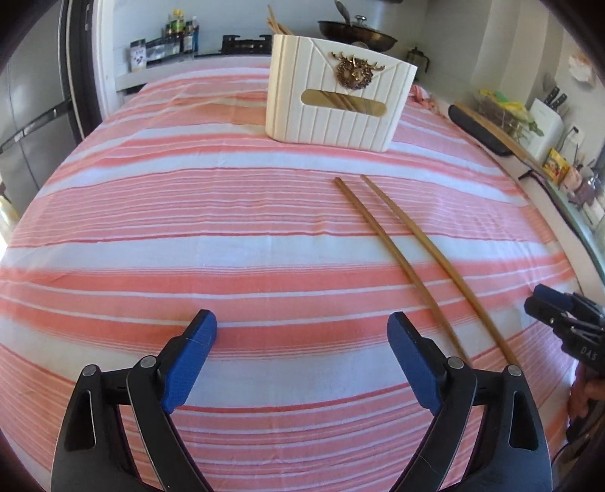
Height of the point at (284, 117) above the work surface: 1.1 inches
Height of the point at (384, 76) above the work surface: 3.7 inches
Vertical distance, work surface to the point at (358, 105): 2.1 inches
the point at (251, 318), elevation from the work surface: 0.0 inches
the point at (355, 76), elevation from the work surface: 3.4 inches
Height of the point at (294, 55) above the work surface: 3.9 inches
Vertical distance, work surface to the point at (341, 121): 1.2 inches
